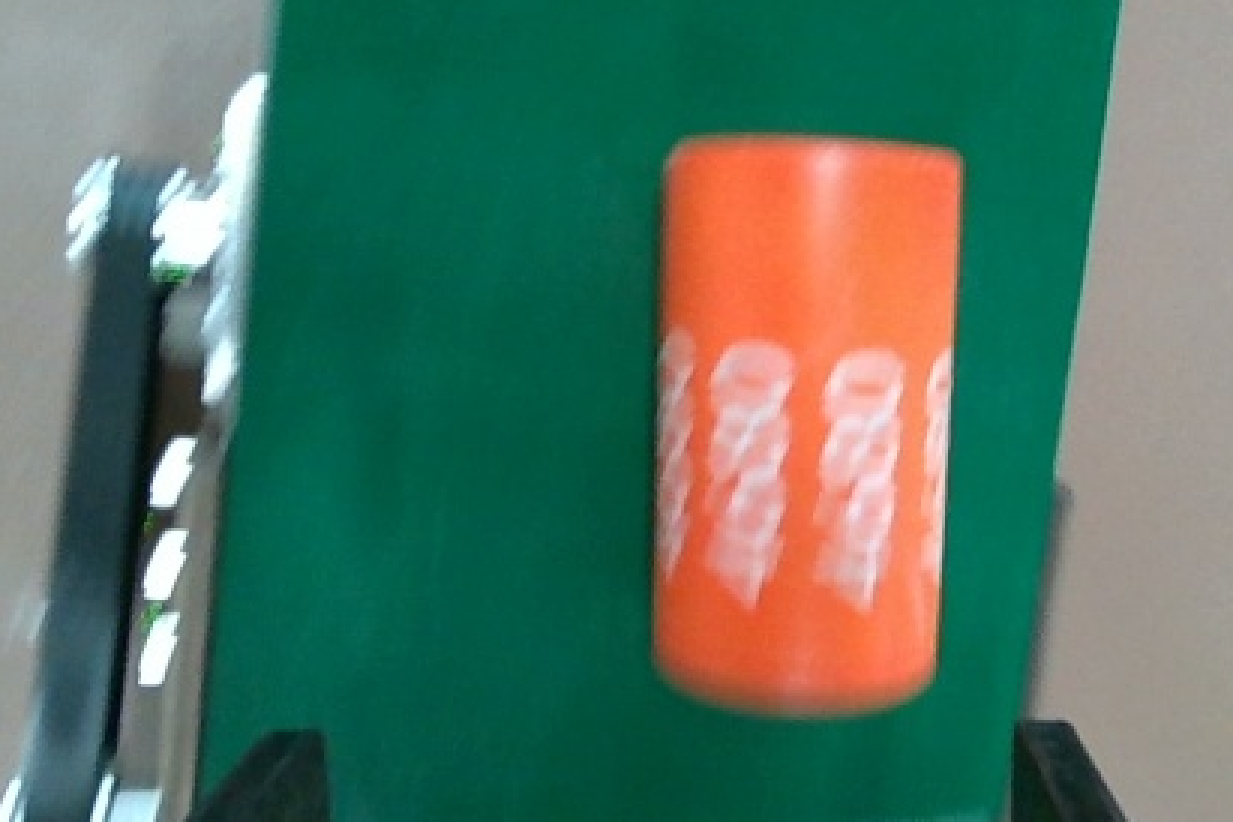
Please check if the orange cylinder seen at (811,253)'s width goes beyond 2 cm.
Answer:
yes
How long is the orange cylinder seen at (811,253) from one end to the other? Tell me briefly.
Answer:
About 8.8 cm.
